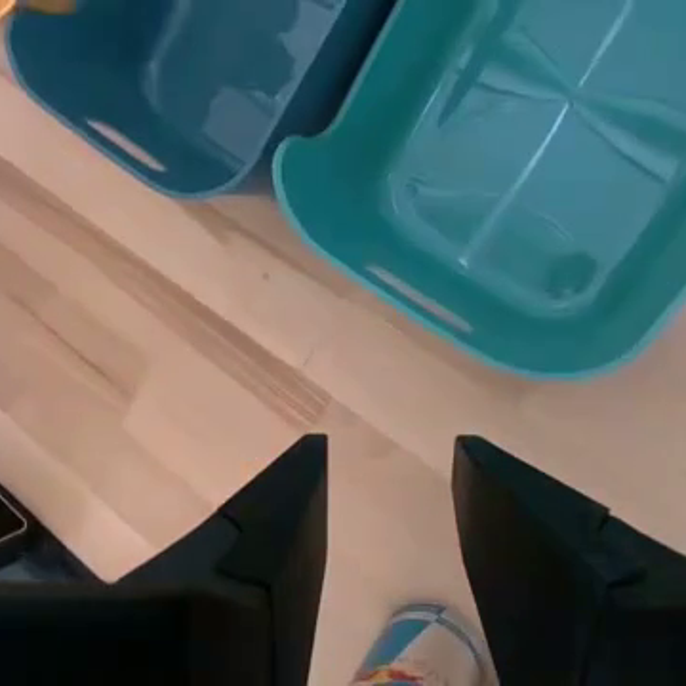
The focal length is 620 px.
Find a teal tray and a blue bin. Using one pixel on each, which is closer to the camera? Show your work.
Teal tray: at (542, 170), depth ≈ 26.6 cm
Blue bin: at (185, 79), depth ≈ 32.6 cm
Depths: 26.6 < 32.6
Closer: teal tray
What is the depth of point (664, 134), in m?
0.249
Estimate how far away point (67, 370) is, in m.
0.374
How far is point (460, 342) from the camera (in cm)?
20.4
